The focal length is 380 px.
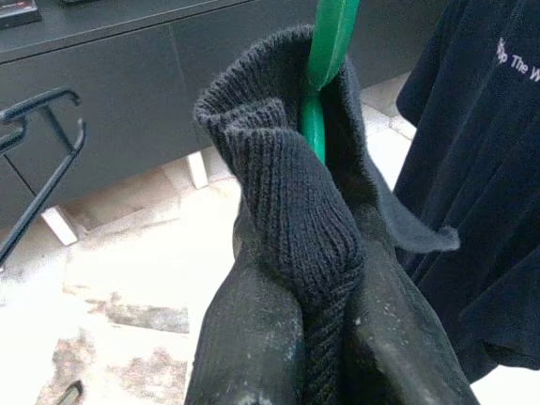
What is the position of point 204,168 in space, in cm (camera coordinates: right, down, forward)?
(-18.0, -9.3, 104.9)

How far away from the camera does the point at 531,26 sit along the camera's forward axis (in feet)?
1.043

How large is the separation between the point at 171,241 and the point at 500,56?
2.657ft

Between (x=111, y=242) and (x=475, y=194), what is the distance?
859 millimetres

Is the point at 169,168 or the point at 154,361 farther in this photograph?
the point at 169,168

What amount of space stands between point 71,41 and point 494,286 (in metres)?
0.741

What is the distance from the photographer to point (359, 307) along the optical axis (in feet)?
0.189

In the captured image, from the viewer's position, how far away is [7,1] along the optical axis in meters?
0.738

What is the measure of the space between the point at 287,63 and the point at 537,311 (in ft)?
1.145

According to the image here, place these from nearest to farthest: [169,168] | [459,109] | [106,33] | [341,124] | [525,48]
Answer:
[341,124], [525,48], [459,109], [106,33], [169,168]

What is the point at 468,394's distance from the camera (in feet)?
0.172

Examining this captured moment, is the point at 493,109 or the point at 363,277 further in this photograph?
the point at 493,109

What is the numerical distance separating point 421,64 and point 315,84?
1.596 ft

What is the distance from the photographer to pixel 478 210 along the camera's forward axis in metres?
0.382

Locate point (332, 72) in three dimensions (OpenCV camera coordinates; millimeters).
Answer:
(13, -26, 75)

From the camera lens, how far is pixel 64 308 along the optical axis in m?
0.865

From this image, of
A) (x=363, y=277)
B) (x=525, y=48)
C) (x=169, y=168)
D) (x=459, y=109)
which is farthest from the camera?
(x=169, y=168)

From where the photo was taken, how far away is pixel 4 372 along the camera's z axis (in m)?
0.786

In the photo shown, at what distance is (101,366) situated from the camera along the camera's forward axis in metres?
0.776

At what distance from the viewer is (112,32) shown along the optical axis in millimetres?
697

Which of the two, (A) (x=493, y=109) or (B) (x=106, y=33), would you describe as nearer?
(A) (x=493, y=109)

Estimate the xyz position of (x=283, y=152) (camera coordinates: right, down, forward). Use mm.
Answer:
(2, -8, 60)

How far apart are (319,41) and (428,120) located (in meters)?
0.464
